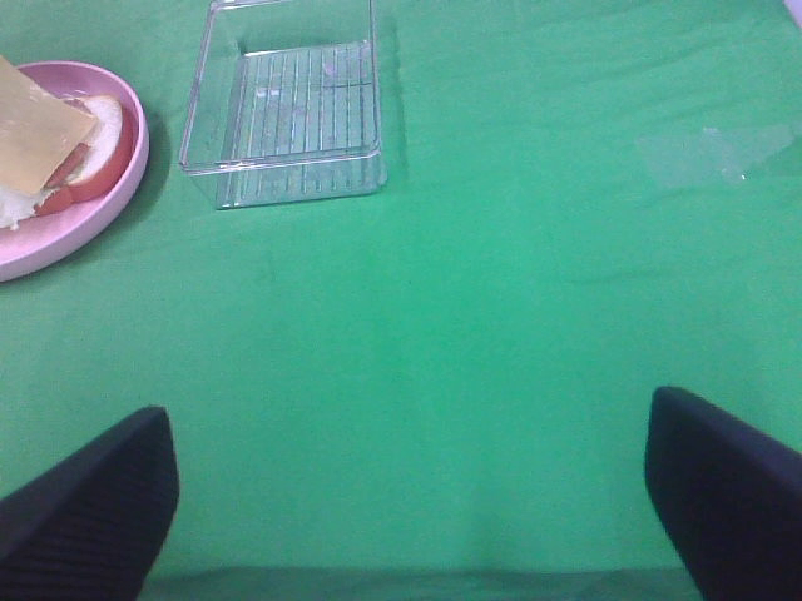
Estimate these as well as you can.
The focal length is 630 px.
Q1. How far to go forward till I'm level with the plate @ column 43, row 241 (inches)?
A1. 12.3 in or so.

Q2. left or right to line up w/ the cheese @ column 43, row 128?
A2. Pretty sure it's left.

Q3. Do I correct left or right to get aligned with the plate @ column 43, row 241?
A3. Hmm, left.

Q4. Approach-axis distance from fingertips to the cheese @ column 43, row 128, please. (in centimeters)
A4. Around 36.4 cm forward.

